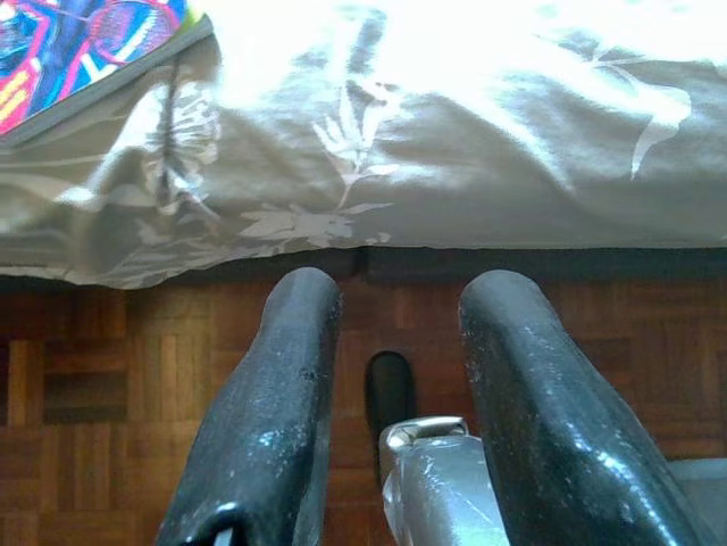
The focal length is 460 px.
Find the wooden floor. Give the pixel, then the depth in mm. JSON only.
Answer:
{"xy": [102, 398], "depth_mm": 685}

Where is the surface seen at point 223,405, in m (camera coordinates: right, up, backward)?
(-0.020, -0.019, -0.064)

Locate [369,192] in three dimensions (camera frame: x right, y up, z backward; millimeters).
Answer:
(1, 44, -258)

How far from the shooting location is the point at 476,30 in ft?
0.73

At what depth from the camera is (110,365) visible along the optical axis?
2.254 ft

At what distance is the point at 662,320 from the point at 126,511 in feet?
2.79

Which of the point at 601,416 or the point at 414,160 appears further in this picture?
the point at 414,160

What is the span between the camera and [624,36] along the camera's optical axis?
0.717ft

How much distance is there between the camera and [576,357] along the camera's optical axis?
0.07 meters

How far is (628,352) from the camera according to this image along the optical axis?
68.5cm

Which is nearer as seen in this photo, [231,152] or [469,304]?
[469,304]

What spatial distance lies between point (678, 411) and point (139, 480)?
810 mm

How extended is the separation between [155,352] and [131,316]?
64 mm

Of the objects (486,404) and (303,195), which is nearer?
(486,404)

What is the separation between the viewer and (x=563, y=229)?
29.4 cm

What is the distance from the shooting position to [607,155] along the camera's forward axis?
0.23 m

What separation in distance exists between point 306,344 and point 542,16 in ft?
0.73

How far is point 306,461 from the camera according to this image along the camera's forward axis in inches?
2.17
